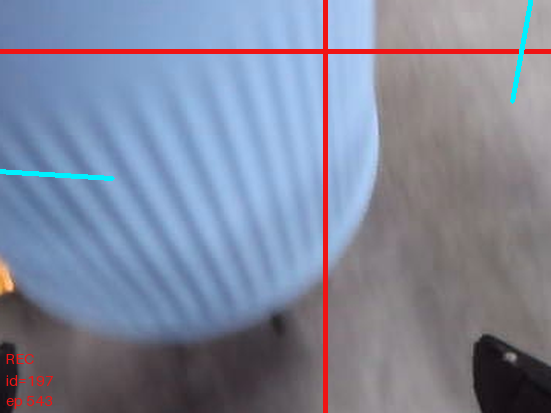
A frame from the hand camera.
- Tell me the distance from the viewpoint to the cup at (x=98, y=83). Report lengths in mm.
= 69
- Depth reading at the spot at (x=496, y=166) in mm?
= 187
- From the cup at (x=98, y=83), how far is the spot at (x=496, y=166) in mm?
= 140
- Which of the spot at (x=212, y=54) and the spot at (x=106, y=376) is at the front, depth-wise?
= spot at (x=212, y=54)
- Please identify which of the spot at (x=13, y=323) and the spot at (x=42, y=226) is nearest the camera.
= spot at (x=42, y=226)
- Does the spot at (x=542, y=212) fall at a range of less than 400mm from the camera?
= Yes.
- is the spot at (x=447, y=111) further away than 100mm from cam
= Yes.
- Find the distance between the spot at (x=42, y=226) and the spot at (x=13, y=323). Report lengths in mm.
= 86
